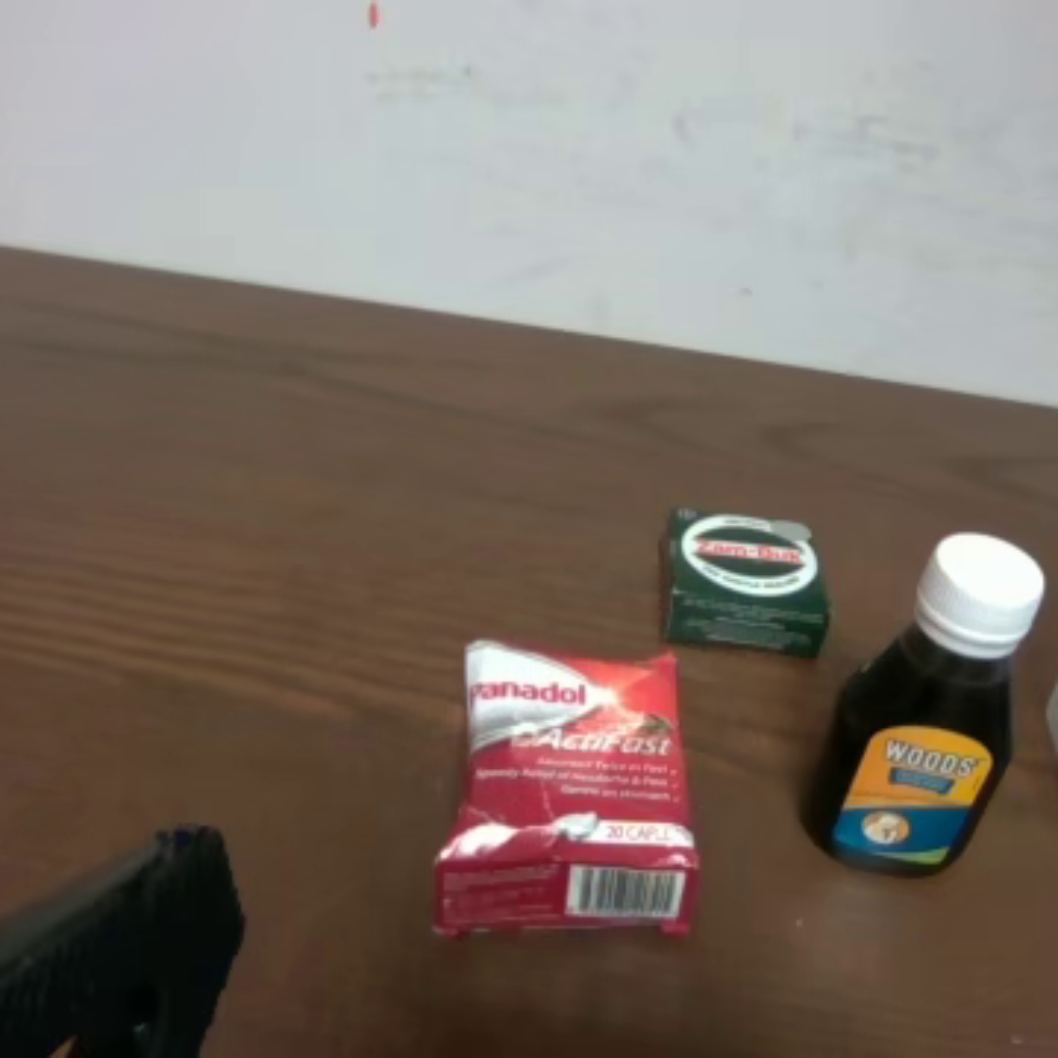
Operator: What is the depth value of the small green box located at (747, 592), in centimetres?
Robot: 36.8 cm
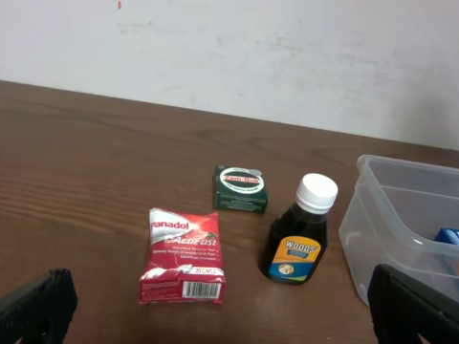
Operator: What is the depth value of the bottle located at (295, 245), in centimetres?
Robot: 26.6 cm
